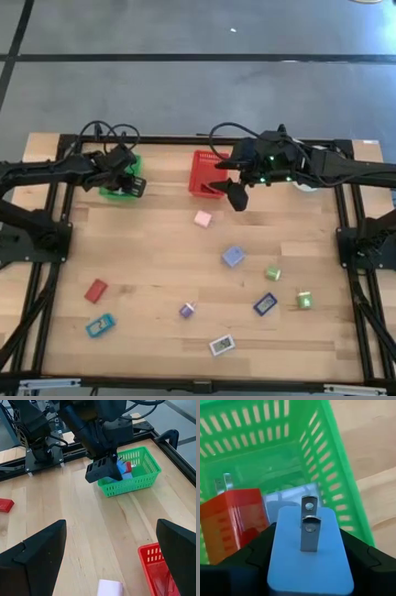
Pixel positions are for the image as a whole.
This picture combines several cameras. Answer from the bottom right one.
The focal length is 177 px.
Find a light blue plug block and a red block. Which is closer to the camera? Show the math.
Light blue plug block: pixel (308, 558), depth ≈ 6.6 cm
Red block: pixel (232, 517), depth ≈ 10.5 cm
Comparison: 6.6 < 10.5
Answer: light blue plug block
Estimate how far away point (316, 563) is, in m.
0.06
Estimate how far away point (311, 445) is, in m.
0.13
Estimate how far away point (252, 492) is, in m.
0.12
